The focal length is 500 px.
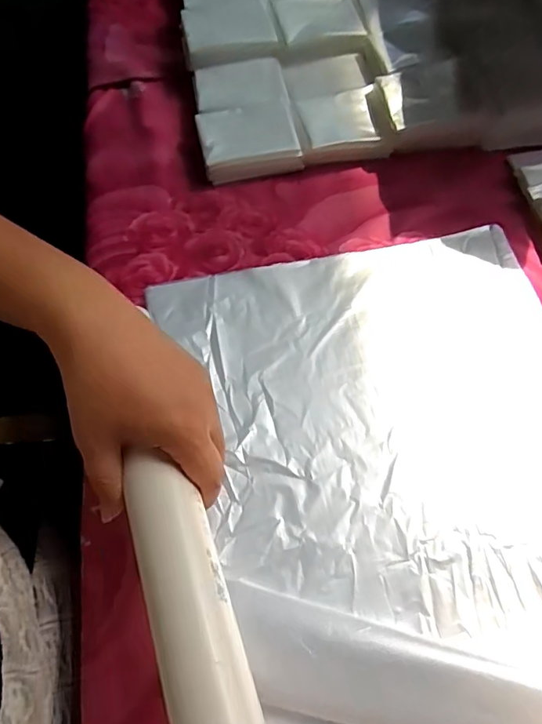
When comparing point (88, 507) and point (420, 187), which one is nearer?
point (88, 507)

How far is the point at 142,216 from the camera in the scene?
437 mm

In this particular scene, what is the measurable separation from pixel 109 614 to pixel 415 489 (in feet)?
0.67

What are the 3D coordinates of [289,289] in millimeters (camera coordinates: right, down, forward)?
(16, -58, 397)

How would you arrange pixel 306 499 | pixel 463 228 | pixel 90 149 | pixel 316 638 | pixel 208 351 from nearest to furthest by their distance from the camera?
pixel 316 638 → pixel 306 499 → pixel 208 351 → pixel 463 228 → pixel 90 149

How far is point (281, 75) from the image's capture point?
474mm

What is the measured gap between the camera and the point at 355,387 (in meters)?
0.36

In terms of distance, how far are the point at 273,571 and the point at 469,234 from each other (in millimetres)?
315

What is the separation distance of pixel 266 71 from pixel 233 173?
112 millimetres

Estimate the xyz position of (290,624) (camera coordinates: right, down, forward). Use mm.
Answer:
(11, 149, 280)

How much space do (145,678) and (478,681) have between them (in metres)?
0.18

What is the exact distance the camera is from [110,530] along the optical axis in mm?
323

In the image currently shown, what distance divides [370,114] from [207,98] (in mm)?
149

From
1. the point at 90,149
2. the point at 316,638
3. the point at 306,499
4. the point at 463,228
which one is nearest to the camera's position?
the point at 316,638

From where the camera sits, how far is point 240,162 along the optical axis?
1.447 ft

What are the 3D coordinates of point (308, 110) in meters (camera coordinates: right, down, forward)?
(0.035, -0.226, 0.448)

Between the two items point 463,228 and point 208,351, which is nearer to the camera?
point 208,351

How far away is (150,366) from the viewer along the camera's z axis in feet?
0.86

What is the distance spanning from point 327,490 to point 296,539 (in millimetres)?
37

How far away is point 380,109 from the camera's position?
1.457 ft

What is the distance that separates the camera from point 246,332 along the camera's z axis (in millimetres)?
386

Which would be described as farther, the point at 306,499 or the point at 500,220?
the point at 500,220

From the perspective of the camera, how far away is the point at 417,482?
0.33 metres
